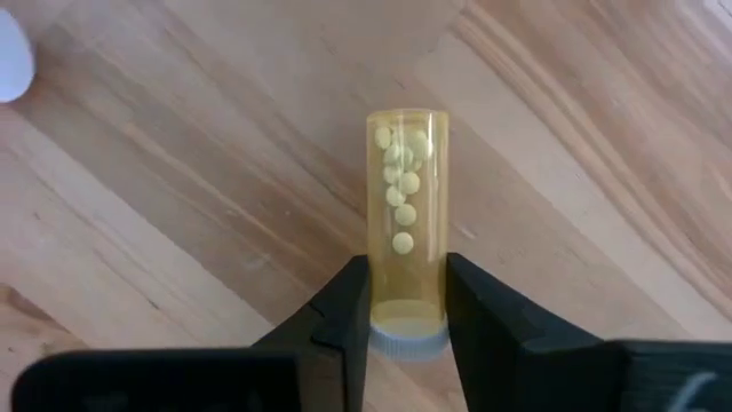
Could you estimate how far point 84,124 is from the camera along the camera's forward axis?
0.365 feet

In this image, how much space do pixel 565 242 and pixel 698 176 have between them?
47 millimetres

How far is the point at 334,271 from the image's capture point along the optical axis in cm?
11.7

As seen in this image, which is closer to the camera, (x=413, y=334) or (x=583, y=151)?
(x=413, y=334)

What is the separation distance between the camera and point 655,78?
114mm

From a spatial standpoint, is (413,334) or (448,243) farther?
(448,243)

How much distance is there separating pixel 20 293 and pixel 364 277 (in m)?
0.11

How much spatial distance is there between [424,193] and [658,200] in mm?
80

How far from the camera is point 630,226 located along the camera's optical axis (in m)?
0.12

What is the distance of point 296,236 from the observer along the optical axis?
0.12 meters

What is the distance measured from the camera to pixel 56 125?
0.364 ft

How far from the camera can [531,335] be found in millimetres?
61

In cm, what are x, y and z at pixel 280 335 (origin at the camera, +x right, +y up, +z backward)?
(-1.5, -2.2, -6.2)

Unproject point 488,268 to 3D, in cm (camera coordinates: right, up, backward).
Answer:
(3.7, -2.0, -11.8)

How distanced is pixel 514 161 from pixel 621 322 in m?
0.06

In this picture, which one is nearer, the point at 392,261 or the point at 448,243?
the point at 392,261

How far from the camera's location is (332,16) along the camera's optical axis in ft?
0.36
